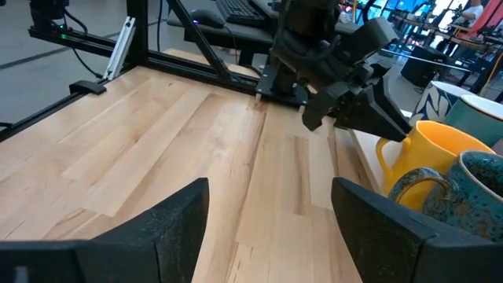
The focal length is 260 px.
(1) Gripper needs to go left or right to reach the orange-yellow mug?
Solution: right
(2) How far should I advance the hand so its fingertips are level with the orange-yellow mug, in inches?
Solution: 6.7 in
